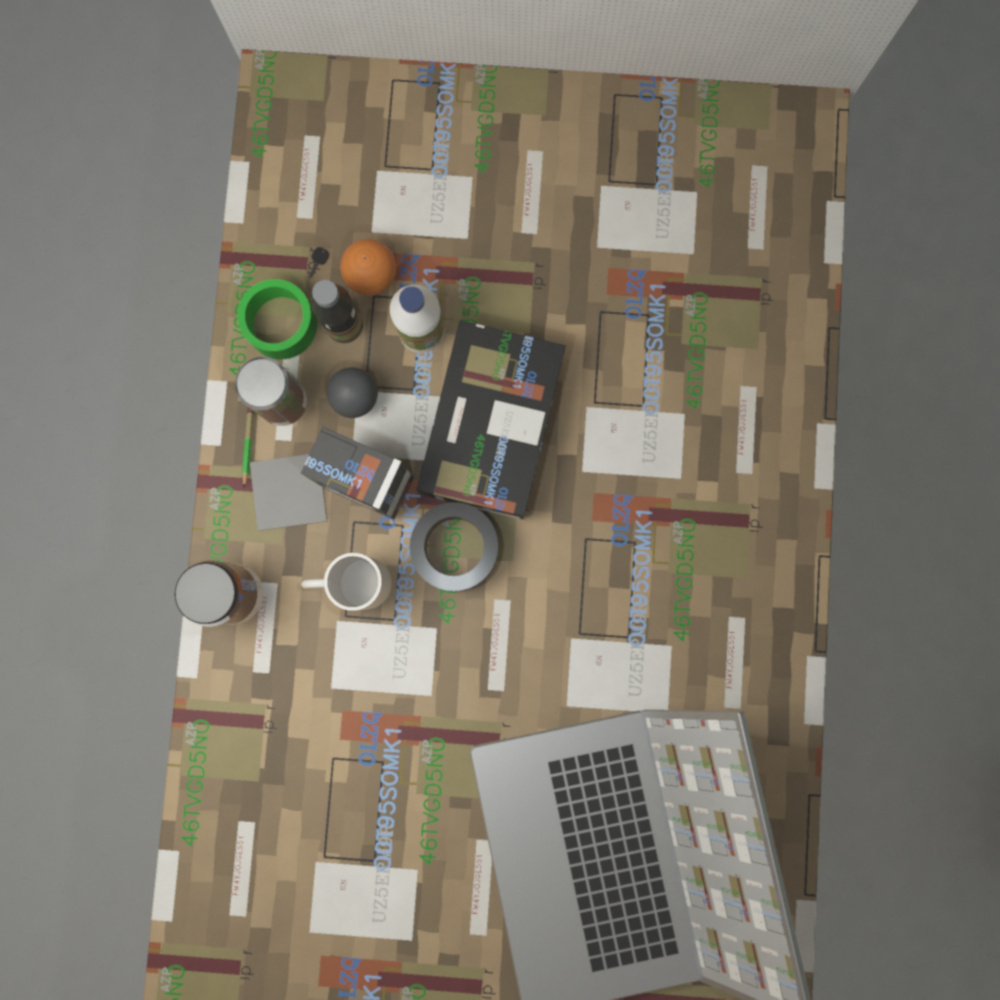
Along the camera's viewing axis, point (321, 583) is 1.25 m out.
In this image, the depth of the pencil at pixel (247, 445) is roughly 1.35 m.
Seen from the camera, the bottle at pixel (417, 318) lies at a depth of 1.25 m.
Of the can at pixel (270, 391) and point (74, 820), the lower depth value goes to the can at pixel (270, 391).
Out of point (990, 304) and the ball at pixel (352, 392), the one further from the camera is point (990, 304).
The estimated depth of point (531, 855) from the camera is 1.29 m.
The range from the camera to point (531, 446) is 1.30 m.
